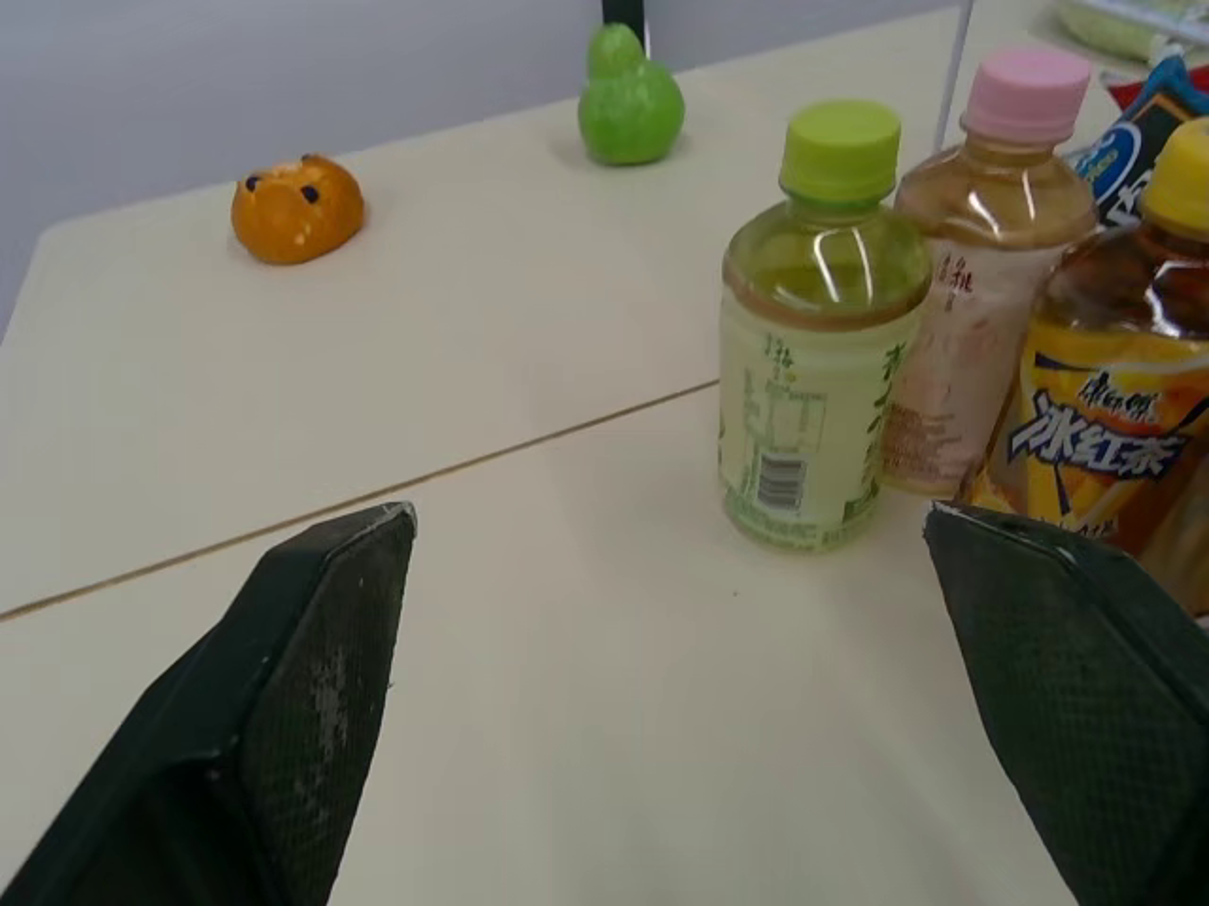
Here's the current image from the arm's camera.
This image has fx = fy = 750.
**Question:** If a curtain were drawn across the photo starting from the right edge, would the yellow cap at (1177, 197) be hidden before the centre is? Answer in JSON.
**Answer:** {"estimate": "yes"}

**Question:** Which way would a fan aimed from the yellow cap at (1177, 197) at the green pear-shaped toy push the air, right or left as seen by the camera? Answer in JSON.
**Answer:** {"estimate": "left"}

**Question:** To stretch a string straight from the camera to one object, which needs the longer string, the green pear-shaped toy or the yellow cap at (1177, 197)? Answer in JSON.
**Answer:** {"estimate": "the green pear-shaped toy"}

**Question:** Should the photographer's focus distance for the green pear-shaped toy be set farther or nearer compared with that for the yellow cap at (1177, 197)? Answer in JSON.
**Answer:** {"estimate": "farther"}

